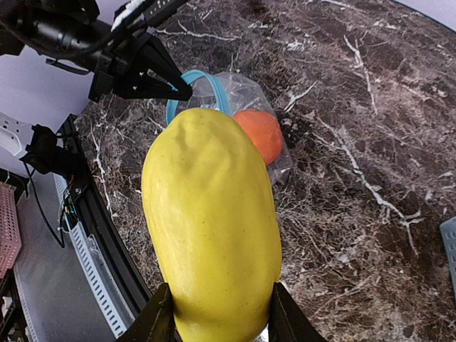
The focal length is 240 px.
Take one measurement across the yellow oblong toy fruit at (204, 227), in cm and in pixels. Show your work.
True span ~ 4.9 cm
Opposite edges: (152, 238), (274, 214)
Span in pixels = sqrt((274 - 152)**2 + (238 - 214)**2) = 124 px
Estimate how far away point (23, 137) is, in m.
0.36
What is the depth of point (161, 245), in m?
0.09
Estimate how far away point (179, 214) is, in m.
0.08
